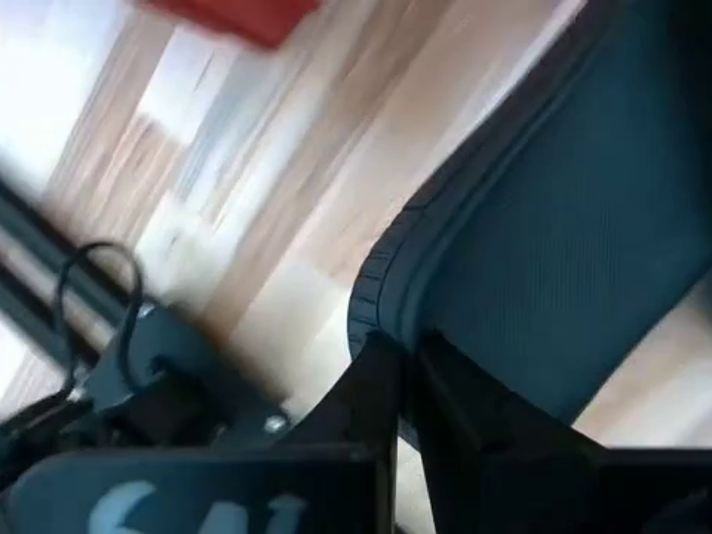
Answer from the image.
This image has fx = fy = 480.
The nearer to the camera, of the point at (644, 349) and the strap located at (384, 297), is the strap located at (384, 297).
